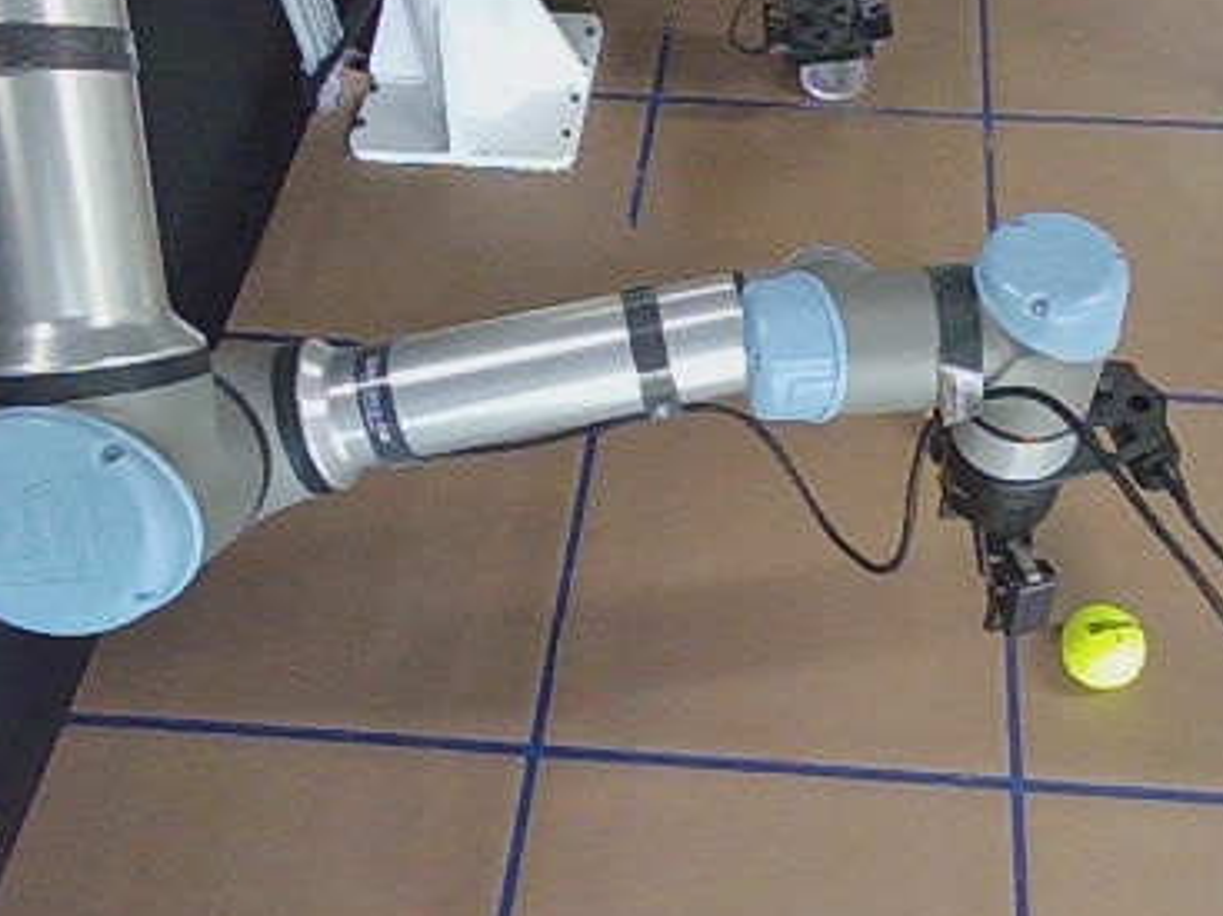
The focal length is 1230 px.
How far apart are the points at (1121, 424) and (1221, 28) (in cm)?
102.0
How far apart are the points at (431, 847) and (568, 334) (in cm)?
48.6
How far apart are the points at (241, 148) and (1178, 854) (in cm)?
127.9
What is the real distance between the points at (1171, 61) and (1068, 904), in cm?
102.7
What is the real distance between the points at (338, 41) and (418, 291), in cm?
34.1
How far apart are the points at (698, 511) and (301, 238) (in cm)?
56.4
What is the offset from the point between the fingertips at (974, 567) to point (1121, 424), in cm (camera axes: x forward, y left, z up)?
-12.8, -6.7, 10.3
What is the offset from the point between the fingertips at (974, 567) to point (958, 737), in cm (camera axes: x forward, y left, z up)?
16.1, -1.3, -16.3
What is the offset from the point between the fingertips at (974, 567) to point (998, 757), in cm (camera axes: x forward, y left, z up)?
15.2, -4.5, -17.7
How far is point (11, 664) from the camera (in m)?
1.11
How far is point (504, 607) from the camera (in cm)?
109.2
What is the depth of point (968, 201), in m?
1.38
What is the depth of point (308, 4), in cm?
137.7
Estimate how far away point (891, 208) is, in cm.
137.7
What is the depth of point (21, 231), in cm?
56.3
